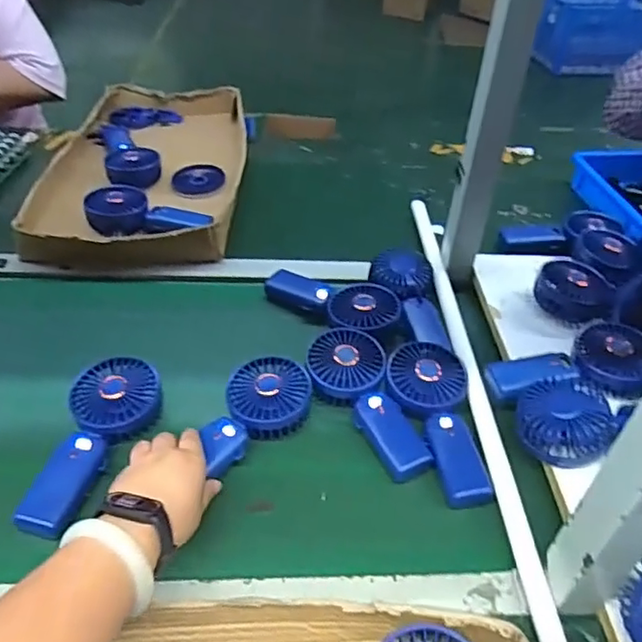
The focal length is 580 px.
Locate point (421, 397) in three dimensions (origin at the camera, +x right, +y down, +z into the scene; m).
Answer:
(0.106, 0.080, 0.607)

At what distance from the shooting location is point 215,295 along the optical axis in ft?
2.585

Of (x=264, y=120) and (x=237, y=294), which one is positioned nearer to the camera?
(x=237, y=294)

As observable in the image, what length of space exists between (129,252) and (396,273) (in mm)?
352

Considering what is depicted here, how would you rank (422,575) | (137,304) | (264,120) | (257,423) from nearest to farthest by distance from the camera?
(422,575) < (257,423) < (137,304) < (264,120)

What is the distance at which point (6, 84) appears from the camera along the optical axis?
45.91 inches

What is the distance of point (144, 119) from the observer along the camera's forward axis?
1096mm

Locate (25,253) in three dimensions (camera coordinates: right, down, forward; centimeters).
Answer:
(-38.8, -8.9, 76.5)

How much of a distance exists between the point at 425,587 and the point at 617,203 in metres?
0.694

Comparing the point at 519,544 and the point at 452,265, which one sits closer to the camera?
the point at 519,544

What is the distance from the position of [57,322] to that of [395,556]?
53.6cm

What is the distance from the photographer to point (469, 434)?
1.910 ft

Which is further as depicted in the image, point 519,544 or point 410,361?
point 410,361

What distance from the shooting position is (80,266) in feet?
2.510

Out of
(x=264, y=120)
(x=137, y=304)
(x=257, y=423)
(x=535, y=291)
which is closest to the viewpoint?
(x=257, y=423)

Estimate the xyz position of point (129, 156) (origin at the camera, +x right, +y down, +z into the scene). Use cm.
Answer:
(-30.3, -26.1, 91.0)

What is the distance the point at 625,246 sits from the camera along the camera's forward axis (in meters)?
0.753

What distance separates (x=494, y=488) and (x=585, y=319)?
0.259 meters

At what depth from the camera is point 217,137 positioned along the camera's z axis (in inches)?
41.48

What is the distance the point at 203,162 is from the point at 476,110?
0.508 meters

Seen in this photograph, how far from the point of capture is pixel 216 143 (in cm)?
103.4

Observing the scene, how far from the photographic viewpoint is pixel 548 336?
0.662m

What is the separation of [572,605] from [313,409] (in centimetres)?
29.8
